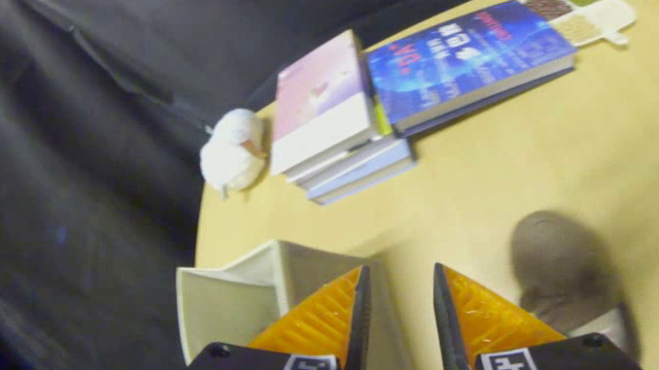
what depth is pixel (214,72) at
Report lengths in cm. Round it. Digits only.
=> 77
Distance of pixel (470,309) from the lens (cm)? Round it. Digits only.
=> 10
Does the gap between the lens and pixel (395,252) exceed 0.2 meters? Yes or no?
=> Yes
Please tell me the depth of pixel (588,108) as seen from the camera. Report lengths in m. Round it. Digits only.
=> 0.27
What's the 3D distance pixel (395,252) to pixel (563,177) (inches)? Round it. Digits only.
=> 9
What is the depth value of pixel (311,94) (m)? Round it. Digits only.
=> 0.46
